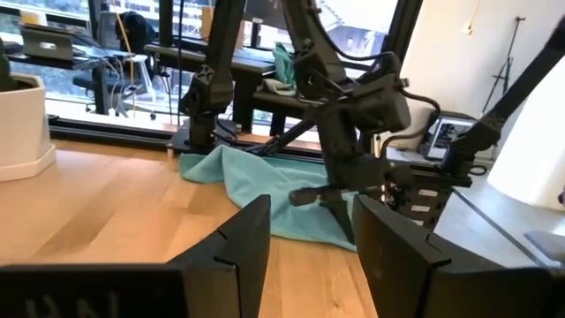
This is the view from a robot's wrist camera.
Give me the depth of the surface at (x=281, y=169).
Roughly 58.1 centimeters.

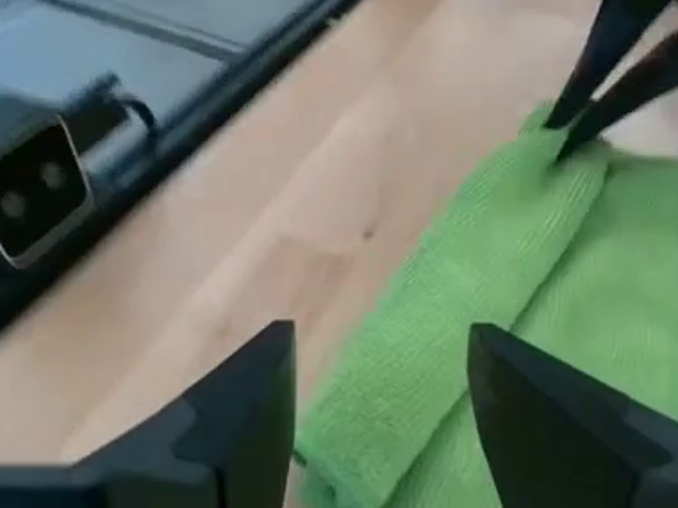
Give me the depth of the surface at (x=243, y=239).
Roughly 23.6 centimeters.

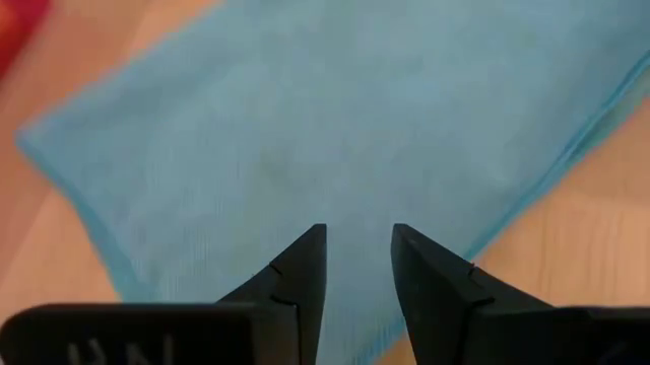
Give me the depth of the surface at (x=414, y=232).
Roughly 9.6 centimeters.

